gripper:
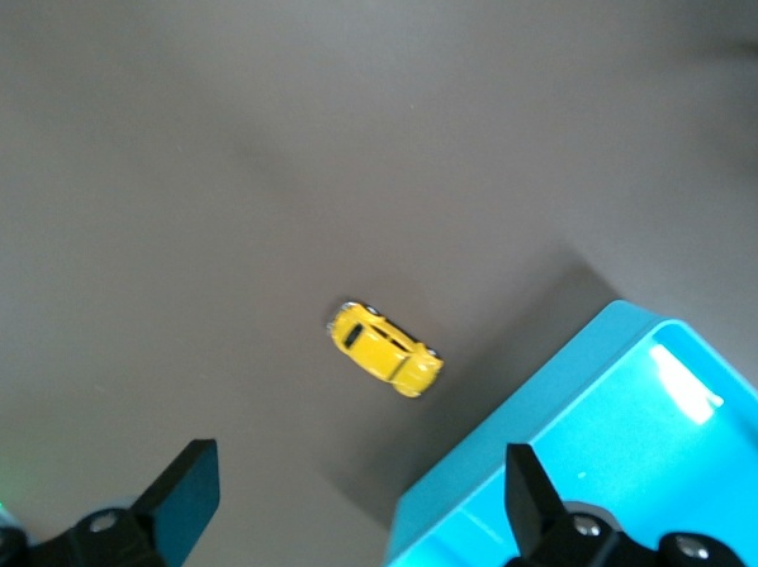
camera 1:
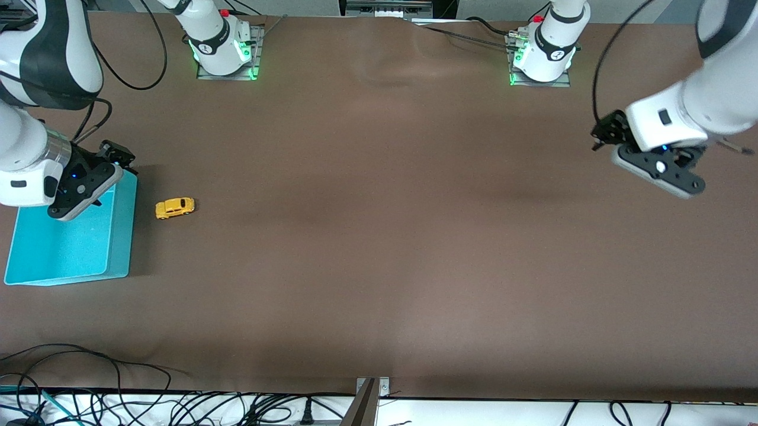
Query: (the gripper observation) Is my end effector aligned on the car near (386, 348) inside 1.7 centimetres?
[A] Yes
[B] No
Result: B
